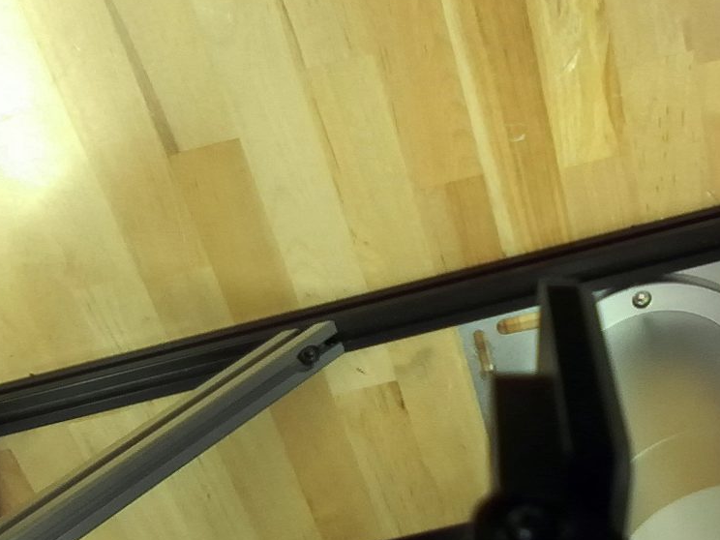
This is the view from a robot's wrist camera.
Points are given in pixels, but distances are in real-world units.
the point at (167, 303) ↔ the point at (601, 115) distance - 23.1 centimetres.
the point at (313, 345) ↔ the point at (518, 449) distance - 38.2 centimetres.
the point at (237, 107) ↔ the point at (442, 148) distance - 9.5 centimetres.
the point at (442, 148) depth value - 48.4 centimetres.
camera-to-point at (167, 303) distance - 52.5 centimetres.
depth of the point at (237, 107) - 48.1 centimetres.
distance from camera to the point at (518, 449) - 11.9 centimetres.
